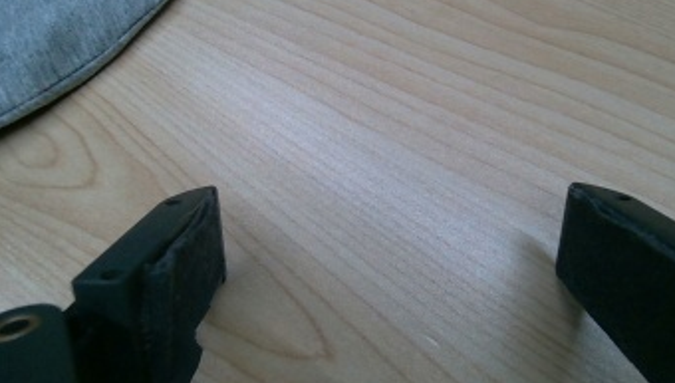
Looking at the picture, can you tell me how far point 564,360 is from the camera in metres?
0.092

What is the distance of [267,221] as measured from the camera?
11.0 cm

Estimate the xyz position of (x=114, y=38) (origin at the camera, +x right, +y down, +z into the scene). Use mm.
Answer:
(-70, -48, 136)

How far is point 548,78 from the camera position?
0.416 feet

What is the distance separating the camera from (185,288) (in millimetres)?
70

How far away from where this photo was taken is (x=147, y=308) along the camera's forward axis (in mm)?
62

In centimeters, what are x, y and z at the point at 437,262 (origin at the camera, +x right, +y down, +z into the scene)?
(2.4, 1.7, 10.3)

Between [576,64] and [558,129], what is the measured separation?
0.027 m

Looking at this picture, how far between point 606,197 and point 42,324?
9.0 cm

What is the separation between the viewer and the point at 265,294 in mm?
102

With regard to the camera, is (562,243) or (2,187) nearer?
(562,243)

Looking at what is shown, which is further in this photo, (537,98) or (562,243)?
(537,98)

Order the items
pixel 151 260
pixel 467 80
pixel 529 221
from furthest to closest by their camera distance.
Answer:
pixel 467 80 > pixel 529 221 > pixel 151 260

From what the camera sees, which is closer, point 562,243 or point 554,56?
point 562,243

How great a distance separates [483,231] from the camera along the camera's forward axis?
0.106m

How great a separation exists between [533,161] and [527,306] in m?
0.039

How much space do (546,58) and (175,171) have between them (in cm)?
11.5

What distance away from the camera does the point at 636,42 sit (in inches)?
5.20

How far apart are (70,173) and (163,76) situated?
1.52 inches

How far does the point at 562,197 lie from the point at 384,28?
76 mm

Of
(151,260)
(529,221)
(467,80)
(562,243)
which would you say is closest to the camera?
(151,260)

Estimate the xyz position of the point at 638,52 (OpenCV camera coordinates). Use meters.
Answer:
(0.095, -0.044, 0.130)

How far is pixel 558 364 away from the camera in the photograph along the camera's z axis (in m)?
0.092
